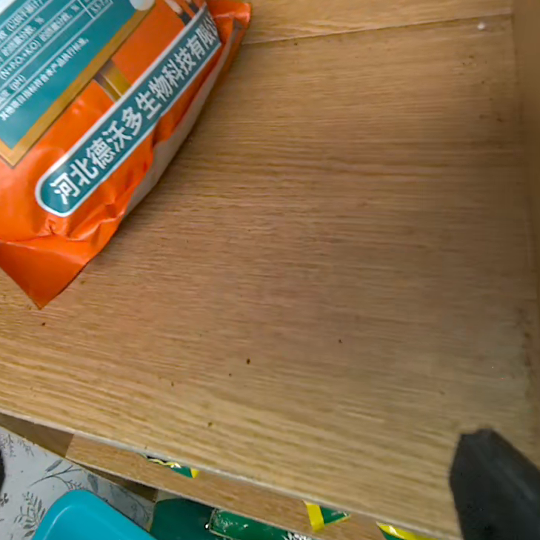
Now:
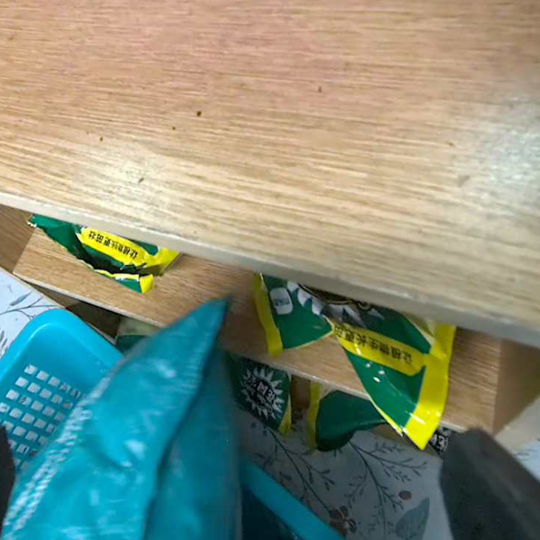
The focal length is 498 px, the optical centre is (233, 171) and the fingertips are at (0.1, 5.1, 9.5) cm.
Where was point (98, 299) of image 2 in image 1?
[146, 480]
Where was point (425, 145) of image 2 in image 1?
[424, 394]
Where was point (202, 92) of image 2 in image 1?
[248, 340]
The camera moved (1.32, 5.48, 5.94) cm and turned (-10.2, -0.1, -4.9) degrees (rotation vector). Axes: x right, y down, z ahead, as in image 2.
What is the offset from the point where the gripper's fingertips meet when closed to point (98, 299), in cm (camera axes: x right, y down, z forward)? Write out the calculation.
Same point in image 1: (146, 480)
Lens distortion: small, but non-square pixels can throw off triangulation
Estimated depth ≈ 31.8 cm
Right of the camera ≈ -8.6 cm
Down from the camera ≈ 7.6 cm
Offset = (right, down, depth) − fingertips = (-8.6, 7.6, 31.8) − (0.1, 5.1, 9.5) = (-8.7, 2.5, 22.3) cm
Is that point where the fingertips would close? no
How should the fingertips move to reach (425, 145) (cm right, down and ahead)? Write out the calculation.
Same point in image 1: (424, 394)
Lens distortion: small, but non-square pixels can throw off triangulation
Estimated depth ≈ 13.4 cm
Right of the camera = (x − centre x) × depth / focal length = (425 − 233) × 13.4 / 498 = 5.2 cm
Down from the camera = (y − centre y) × depth / focal length = (145 − 171) × 13.4 / 498 = -0.7 cm
Offset = (right, down, depth) − fingertips = (5.2, -0.7, 13.4) − (0.1, 5.1, 9.5) = (5.1, -5.8, 3.9) cm
Is that point where the fingertips would close? no
